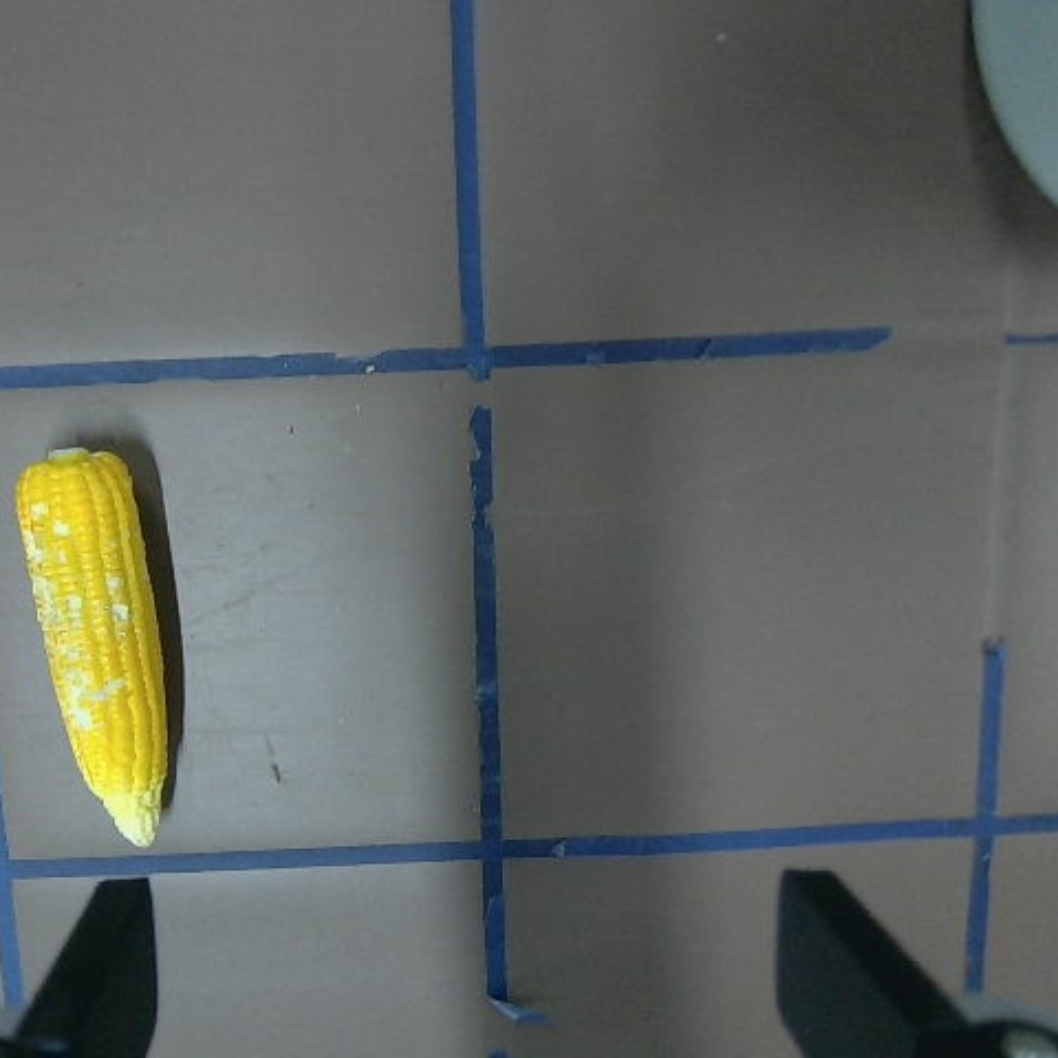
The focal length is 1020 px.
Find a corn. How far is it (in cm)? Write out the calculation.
Location: (87, 556)
Edges: (65, 451), (143, 845)
Span in the image = √((143 - 65)² + (845 - 451)²) = 402 px
Actual span ≈ 18.3 cm
Depth = focal length × actual span / span in the image = 1020 × 18.3 / 402 = 46.4 cm
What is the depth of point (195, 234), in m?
0.444
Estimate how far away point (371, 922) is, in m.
0.506
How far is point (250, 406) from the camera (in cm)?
45.9
